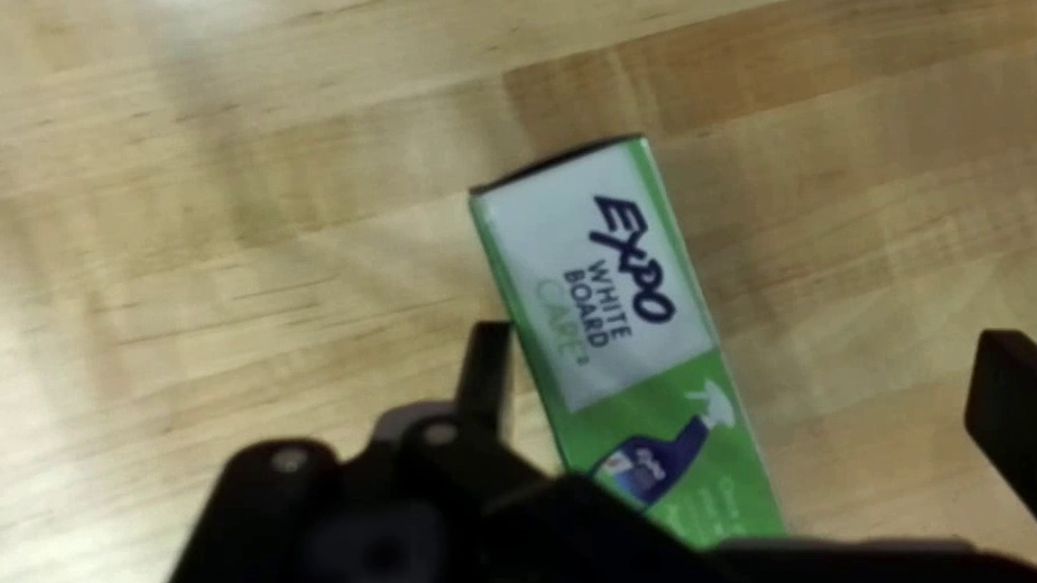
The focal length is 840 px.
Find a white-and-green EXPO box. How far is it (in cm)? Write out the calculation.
Location: (628, 339)
Edge pixels: (539, 389), (715, 327)
Apparent size = sqrt((715 - 539)^2 + (389 - 327)^2) = 187 px
True size: about 3.4 cm
Distance = focal length * true size / apparent size = 840 * 3.4 / 187 = 15.3 cm
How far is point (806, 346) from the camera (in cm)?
22.1
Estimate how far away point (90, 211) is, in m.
0.204
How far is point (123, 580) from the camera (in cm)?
20.5
